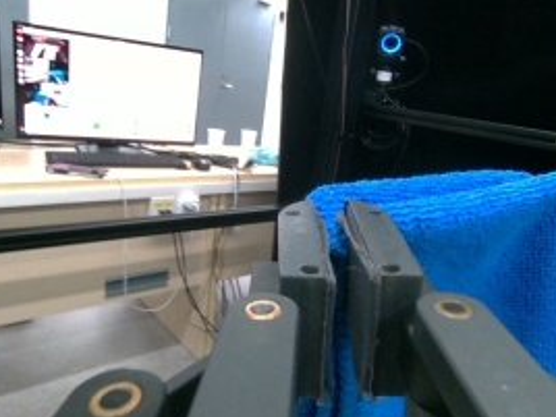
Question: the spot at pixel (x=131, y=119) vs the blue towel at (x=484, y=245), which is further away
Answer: The spot at pixel (x=131, y=119) is the more distant one.

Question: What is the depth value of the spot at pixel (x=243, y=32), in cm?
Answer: 424.1 cm.

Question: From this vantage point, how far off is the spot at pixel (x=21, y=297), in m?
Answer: The depth is 1.281 m.

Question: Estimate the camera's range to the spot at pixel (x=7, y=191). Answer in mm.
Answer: Maybe 1138 mm.

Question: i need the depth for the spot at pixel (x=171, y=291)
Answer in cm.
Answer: Estimated at 160.9 cm.

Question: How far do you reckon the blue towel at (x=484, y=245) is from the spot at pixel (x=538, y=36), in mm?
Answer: It's about 1099 mm.

